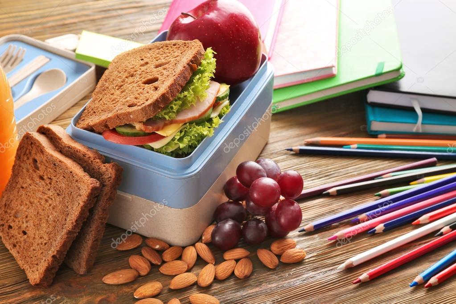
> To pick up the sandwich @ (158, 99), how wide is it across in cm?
11.6 cm
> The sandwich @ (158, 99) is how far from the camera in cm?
60.2 cm
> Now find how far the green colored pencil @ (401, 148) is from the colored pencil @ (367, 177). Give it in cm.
5.6 cm
